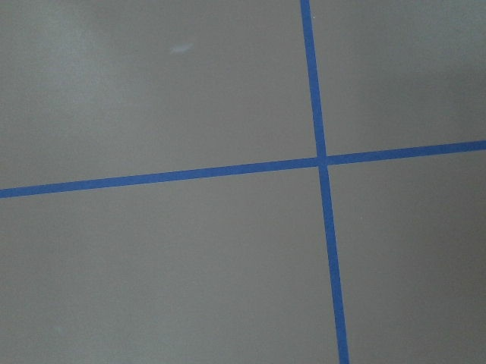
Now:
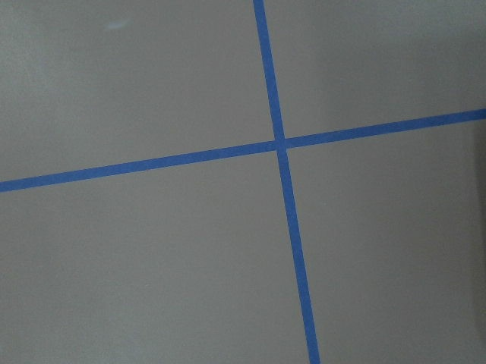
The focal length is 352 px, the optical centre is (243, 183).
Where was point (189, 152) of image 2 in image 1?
[238, 163]
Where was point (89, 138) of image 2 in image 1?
[150, 147]
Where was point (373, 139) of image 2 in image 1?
[410, 161]
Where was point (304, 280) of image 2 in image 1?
[338, 288]
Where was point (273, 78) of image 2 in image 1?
[318, 101]
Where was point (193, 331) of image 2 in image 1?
[233, 327]
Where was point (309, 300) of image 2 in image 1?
[342, 307]
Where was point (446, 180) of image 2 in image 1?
[478, 202]
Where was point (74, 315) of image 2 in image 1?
[127, 305]
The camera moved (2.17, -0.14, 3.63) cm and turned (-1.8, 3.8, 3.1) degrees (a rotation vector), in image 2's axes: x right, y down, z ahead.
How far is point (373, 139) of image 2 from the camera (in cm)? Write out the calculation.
Match in image 1: (410, 161)
Lens distortion: small
With the camera's turn undone = (410, 161) rotated by (1.8, -3.8, -3.1) degrees = (381, 142)
Shift in x = 381 - 373 = 8 px, too small to triangulate
Depth by eye ≈ 34.8 cm
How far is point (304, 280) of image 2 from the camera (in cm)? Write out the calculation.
Match in image 1: (338, 288)
Lens distortion: small
With the camera's turn undone = (338, 288) rotated by (1.8, -3.8, -3.1) degrees = (318, 270)
Shift in x = 318 - 304 = 14 px
Pixels from centre = 318 - 243 = 75 px
Depth = (focal length · move right - pixels from centre · move ahead) / shift = (352 · 2.17 - 75 · 3.63) / 14 = (763.84 - 272.25) / 14 = 491.59 / 14 = 35.1 cm
